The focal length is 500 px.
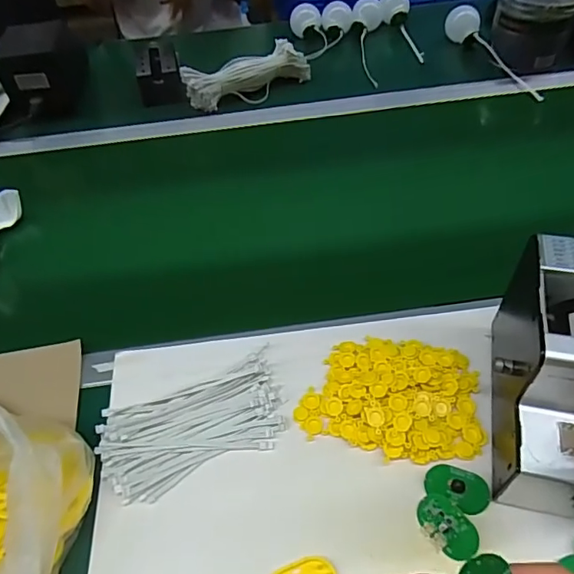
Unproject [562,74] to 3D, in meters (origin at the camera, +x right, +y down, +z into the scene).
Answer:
(0.445, -0.345, 0.808)

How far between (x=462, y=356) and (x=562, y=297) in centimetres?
11.1

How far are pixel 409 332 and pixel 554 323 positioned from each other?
0.486 ft

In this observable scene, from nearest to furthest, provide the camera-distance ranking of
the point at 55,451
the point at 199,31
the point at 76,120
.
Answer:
the point at 55,451 < the point at 76,120 < the point at 199,31

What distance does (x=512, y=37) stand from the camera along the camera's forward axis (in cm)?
82.8

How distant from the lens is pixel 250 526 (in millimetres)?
427

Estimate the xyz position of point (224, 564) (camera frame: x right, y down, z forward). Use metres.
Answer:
(-0.052, 0.229, 0.412)

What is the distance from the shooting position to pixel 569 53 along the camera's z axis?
2.743 ft

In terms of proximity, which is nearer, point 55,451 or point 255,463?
point 55,451

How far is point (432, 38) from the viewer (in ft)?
3.034

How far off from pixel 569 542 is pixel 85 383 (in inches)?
18.26

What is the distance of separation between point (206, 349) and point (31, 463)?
19.4cm

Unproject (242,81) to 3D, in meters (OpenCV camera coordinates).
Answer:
(-0.076, -0.346, 0.843)

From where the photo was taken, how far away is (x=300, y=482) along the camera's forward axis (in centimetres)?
44.5

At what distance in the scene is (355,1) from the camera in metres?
0.977

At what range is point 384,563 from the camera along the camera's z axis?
0.408m

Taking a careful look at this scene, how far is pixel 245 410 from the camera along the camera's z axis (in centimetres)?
47.9

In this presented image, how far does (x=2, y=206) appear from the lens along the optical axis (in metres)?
0.681

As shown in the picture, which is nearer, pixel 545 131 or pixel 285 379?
pixel 285 379

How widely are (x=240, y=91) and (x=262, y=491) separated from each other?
65.5 cm

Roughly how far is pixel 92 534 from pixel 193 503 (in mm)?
86

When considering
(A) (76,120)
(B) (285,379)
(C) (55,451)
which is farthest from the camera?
(A) (76,120)

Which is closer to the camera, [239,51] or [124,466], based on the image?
[124,466]
